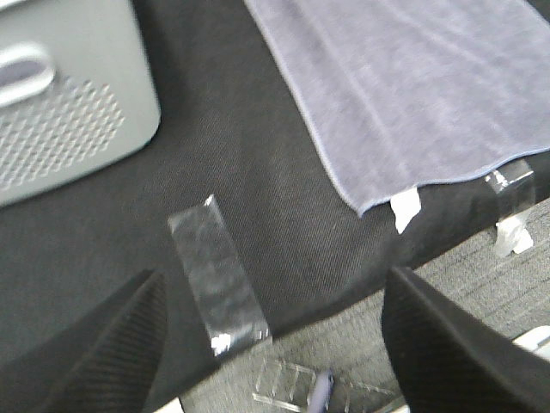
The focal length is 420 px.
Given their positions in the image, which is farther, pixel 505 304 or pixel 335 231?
pixel 505 304

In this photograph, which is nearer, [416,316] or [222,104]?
[416,316]

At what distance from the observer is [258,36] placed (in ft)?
1.54

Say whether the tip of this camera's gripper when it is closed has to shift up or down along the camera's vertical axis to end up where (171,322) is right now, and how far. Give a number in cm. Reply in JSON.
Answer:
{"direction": "down", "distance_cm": 7.3}

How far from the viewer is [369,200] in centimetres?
37.6

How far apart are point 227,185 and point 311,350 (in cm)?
83.3

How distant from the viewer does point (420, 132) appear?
412 millimetres

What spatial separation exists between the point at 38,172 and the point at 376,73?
333 millimetres

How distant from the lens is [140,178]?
0.39 metres

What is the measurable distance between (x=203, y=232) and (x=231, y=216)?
28mm

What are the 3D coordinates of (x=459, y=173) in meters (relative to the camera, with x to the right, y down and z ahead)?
(0.171, -0.013, 0.392)

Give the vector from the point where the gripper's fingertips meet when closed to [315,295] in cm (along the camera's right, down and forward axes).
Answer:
(3.4, 5.5, 22.1)

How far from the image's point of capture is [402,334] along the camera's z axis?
10.6 centimetres

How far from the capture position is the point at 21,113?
29.1 cm

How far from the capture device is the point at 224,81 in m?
0.44

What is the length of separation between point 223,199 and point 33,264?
163 millimetres

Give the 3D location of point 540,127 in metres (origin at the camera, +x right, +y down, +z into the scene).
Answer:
(0.261, -0.058, 0.418)

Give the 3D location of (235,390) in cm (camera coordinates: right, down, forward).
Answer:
(-9.2, 49.8, 105.2)

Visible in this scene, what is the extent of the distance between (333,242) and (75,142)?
0.23 metres

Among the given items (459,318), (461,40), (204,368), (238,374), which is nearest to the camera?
(459,318)

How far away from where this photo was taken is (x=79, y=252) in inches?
14.01

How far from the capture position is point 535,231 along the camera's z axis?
1.21m

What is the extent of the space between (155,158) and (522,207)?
345mm

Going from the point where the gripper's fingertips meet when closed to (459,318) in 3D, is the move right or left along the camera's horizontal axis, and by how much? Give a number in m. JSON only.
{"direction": "right", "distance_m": 0.039}

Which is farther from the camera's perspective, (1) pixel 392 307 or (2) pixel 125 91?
(2) pixel 125 91

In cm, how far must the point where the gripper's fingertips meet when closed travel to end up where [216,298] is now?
23.0

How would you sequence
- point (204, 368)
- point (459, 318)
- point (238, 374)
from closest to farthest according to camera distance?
point (459, 318), point (204, 368), point (238, 374)
